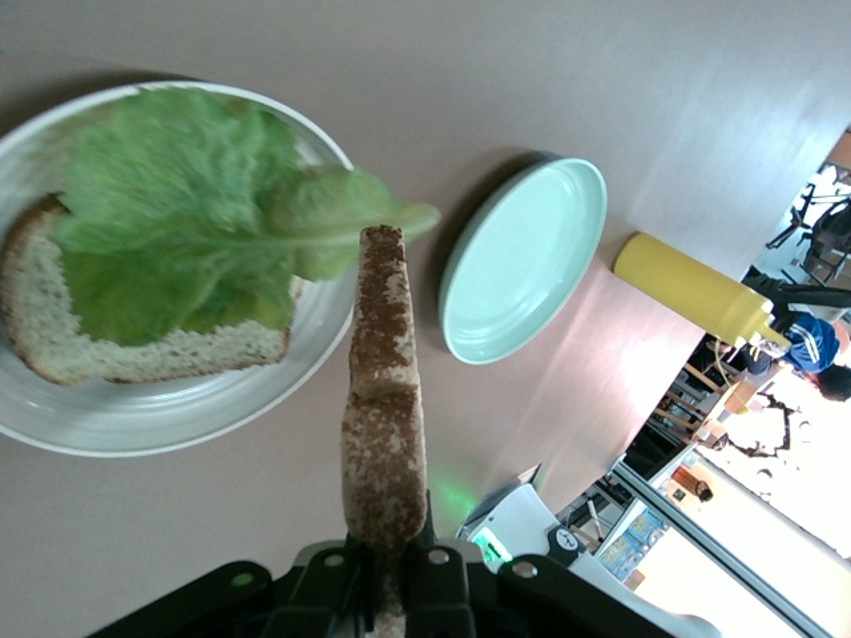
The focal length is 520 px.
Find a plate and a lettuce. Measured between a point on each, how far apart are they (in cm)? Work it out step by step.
Plate: pixel (521, 255), depth ≈ 46.7 cm
Lettuce: pixel (190, 196), depth ≈ 21.8 cm
Offset across the image ≈ 18.5 cm
Depth offset = 46.7 - 21.8 = 24.9 cm
Distance = sqrt(offset across the image^2 + depth offset^2) = sqrt(18.5^2 + 24.9^2) = 31.0 cm
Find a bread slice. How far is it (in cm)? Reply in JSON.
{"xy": [63, 355], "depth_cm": 23.1}
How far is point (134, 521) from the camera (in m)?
0.339
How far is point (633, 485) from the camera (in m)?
1.490
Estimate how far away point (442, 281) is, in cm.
41.7
